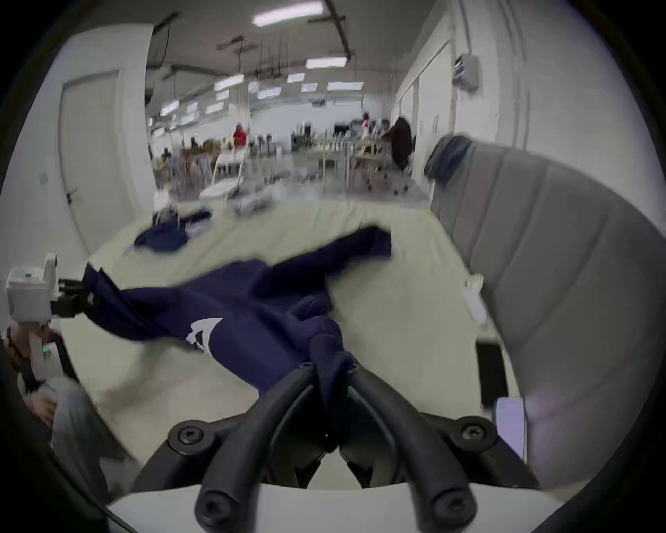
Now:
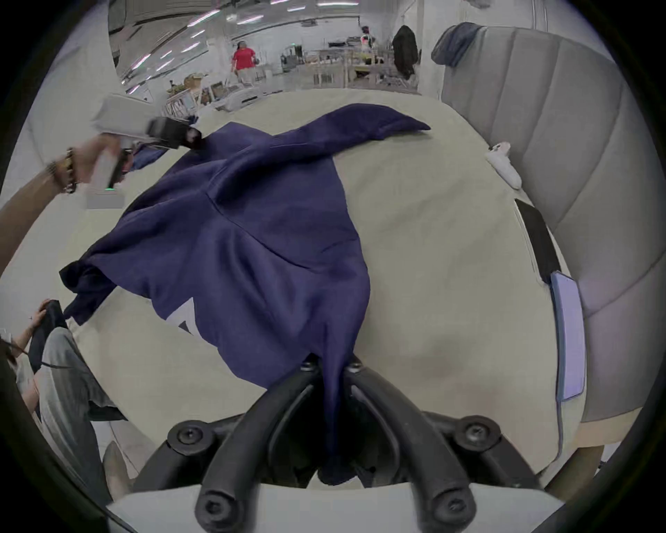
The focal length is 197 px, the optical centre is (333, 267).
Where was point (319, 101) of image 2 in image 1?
[318, 222]
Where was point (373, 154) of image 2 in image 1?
[359, 313]
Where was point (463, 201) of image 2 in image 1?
[423, 356]
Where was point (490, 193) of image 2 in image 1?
[450, 339]
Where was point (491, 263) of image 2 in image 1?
[434, 407]
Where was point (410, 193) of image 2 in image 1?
[382, 356]
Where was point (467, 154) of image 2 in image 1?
[439, 295]
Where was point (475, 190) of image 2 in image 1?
[437, 340]
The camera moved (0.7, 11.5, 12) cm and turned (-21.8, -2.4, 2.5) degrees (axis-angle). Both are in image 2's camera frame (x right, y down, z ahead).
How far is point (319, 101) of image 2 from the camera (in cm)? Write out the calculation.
Same point in image 1: (318, 222)
Lens distortion: too large to triangulate
Depth: about 48.6 cm
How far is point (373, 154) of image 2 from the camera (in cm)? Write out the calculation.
Same point in image 1: (359, 313)
Lens distortion: too large to triangulate
Depth: about 27.2 cm
